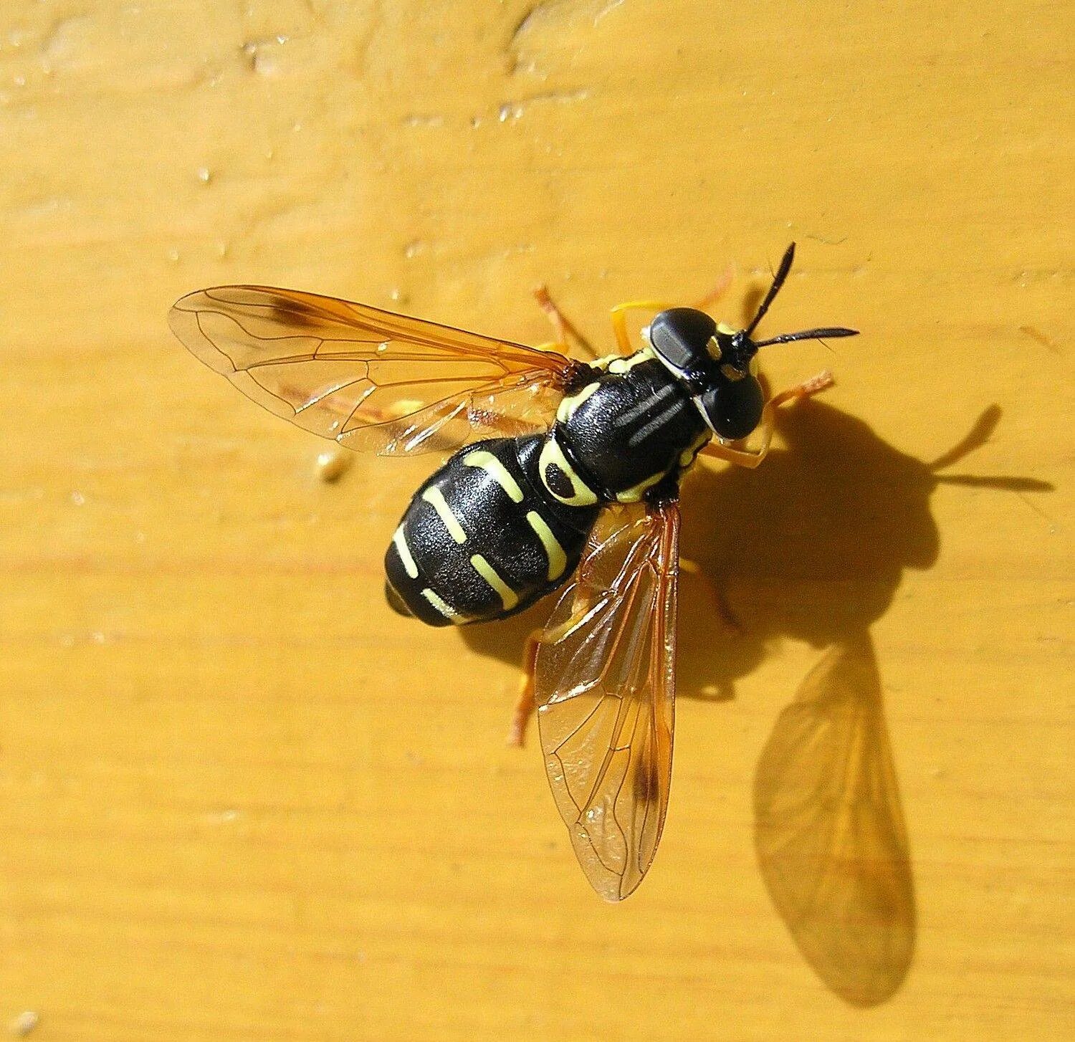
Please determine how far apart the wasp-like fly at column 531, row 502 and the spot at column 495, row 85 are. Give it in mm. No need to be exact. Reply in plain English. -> I'd say 12 millimeters.
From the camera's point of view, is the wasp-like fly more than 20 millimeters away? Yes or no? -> Yes.
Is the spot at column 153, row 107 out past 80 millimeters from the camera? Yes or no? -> No.
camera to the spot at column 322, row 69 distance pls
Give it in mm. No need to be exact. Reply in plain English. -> Somewhere near 45 millimeters.
